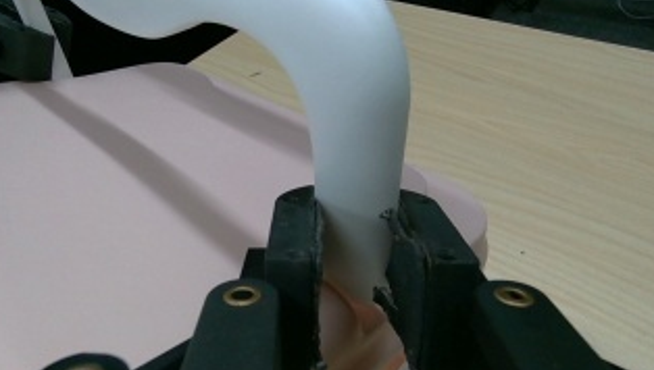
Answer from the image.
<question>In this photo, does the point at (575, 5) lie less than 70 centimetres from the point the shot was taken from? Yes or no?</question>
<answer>No</answer>
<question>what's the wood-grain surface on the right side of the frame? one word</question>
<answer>Table</answer>
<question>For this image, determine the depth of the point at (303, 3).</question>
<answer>7.8 centimetres</answer>
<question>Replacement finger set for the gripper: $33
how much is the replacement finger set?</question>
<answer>$33</answer>
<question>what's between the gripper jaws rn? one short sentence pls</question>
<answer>A smooth, curved white or light grey piece is between the jaws.</answer>
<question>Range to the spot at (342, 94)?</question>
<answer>8.2 centimetres</answer>
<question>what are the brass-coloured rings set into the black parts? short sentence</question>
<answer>They look like metal inserts around holes in the gripper's fingers.</answer>
